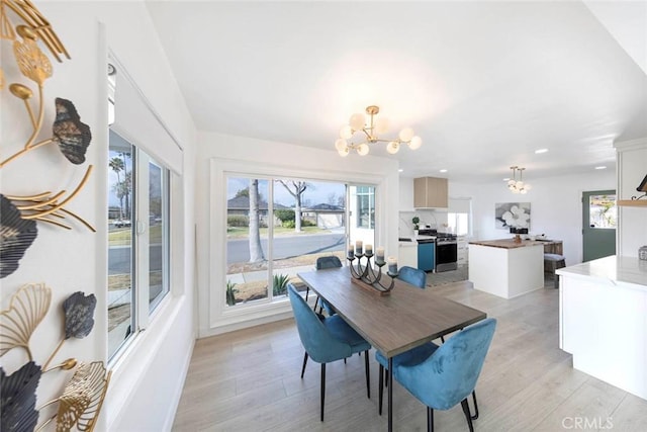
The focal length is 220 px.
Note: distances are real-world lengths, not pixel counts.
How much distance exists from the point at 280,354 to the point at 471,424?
1632 mm

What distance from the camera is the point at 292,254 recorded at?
129 inches

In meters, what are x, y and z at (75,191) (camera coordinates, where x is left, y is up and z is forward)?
(0.65, 0.06, 0.58)

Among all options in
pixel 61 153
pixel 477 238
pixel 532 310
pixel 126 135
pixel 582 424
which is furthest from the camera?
pixel 477 238

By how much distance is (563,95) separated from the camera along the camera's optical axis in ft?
5.90

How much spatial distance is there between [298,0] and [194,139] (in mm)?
1968

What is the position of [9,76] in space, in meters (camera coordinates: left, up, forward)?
(0.62, 0.28, 0.44)

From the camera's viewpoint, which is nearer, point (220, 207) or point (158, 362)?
point (158, 362)

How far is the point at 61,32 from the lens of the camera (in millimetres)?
602

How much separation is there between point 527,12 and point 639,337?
2506 mm

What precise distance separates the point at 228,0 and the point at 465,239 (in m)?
7.51

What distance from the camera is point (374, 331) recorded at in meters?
1.28

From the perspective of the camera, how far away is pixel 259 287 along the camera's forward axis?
3.05 metres

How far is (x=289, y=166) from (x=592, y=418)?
11.3ft

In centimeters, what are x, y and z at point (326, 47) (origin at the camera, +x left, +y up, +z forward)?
(-1, 98, 129)

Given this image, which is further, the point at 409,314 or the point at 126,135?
the point at 409,314

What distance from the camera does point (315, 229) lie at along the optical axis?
346cm

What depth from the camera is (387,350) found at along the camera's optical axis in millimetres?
1108

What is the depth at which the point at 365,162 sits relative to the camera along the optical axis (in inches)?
142

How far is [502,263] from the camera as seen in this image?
12.3 feet

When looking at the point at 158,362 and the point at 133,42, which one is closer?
the point at 133,42

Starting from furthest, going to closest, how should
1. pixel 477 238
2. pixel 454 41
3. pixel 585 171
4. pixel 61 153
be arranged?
1. pixel 477 238
2. pixel 585 171
3. pixel 454 41
4. pixel 61 153

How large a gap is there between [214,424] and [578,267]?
354 cm
